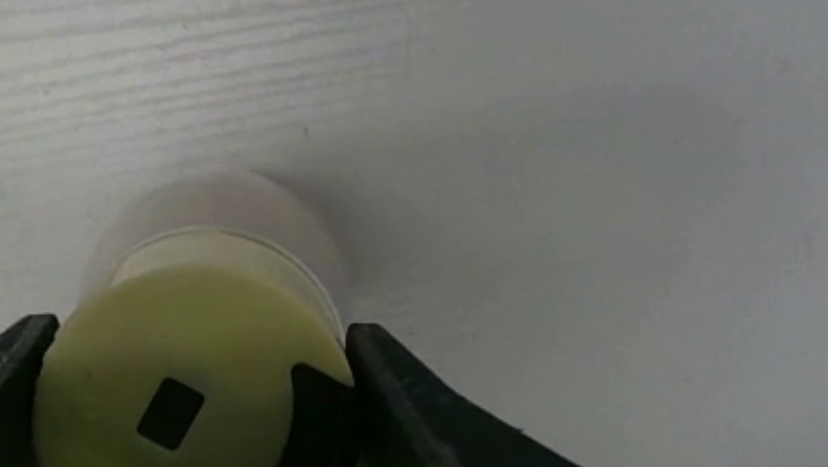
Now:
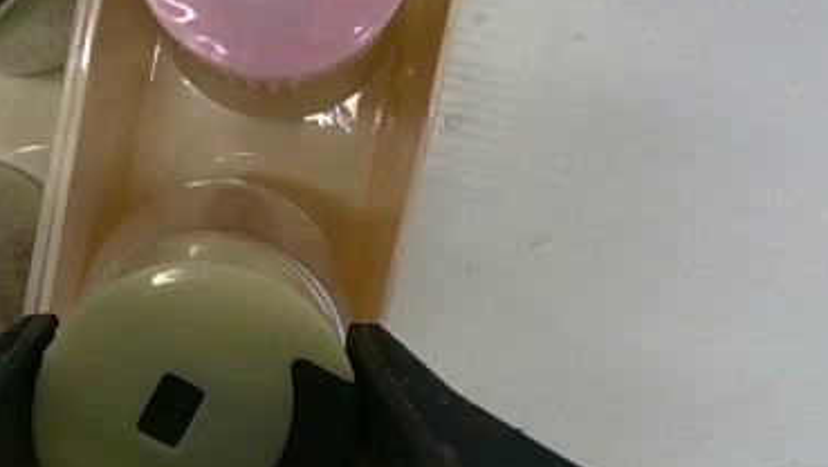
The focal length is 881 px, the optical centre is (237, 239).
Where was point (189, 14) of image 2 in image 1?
out of view
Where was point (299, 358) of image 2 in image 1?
moved
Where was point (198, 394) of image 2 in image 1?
moved
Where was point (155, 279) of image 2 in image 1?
moved
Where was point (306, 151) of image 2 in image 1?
out of view
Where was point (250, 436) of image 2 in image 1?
moved
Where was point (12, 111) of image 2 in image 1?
out of view
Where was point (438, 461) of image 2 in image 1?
on the gripper
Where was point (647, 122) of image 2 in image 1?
out of view
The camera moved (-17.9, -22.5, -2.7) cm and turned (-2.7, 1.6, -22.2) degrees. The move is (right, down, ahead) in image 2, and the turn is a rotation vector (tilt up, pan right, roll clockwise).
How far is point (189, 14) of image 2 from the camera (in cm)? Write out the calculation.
In image 1: out of view, so can't triangulate
Depth: about 14.1 cm
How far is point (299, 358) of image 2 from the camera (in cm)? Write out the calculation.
In image 1: it moved, so can't triangulate
Depth: about 11.8 cm
